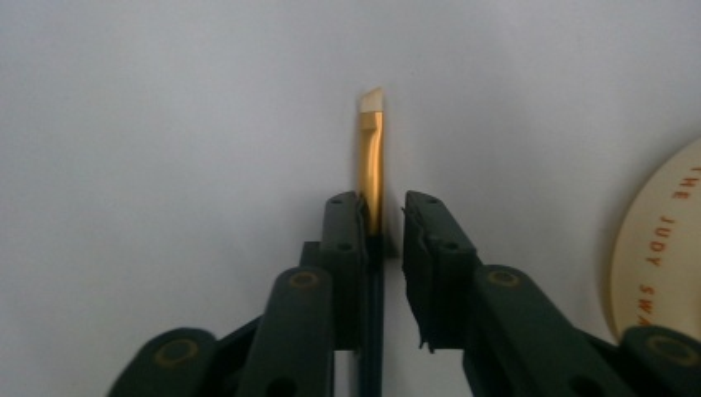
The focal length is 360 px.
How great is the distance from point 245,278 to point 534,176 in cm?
10.0

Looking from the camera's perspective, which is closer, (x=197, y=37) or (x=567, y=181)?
(x=197, y=37)

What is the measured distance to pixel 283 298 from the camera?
0.061 meters

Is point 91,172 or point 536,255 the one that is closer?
point 91,172

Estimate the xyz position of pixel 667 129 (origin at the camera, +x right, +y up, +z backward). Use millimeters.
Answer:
(112, 24, -126)

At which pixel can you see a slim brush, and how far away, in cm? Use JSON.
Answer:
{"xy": [371, 156], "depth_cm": 10.4}

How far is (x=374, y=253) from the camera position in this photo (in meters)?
0.094

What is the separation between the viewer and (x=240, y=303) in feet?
0.364

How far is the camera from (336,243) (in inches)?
2.84

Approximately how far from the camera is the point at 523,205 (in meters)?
0.121

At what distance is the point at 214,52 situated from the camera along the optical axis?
102mm

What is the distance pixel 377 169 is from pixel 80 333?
3.91 inches

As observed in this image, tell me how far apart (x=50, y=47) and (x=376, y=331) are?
0.384 feet

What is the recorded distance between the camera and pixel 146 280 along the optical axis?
0.349 ft

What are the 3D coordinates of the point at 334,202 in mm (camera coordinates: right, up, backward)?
(-4, -1, -96)

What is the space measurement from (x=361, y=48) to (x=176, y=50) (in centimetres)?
5.3

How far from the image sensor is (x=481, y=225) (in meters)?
0.119
